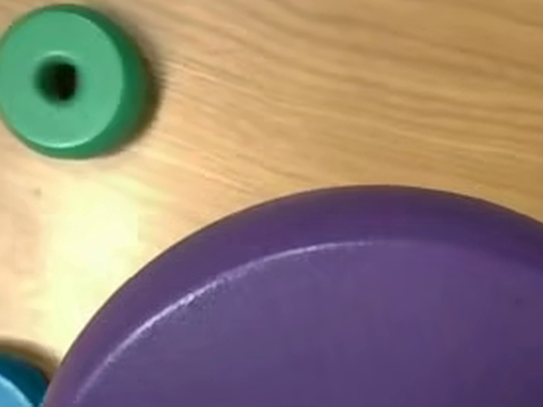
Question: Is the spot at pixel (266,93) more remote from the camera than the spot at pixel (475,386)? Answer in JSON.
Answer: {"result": true}

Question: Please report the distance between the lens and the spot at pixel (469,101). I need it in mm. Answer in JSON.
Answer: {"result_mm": 297}

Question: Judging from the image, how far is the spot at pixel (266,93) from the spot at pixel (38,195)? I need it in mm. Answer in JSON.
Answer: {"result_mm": 102}

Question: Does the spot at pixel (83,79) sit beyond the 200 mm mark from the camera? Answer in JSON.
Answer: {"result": true}

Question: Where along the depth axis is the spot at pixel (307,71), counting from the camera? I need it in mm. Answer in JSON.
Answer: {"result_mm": 306}

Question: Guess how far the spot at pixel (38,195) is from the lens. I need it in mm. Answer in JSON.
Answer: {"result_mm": 325}

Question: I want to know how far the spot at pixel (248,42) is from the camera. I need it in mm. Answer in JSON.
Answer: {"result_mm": 309}

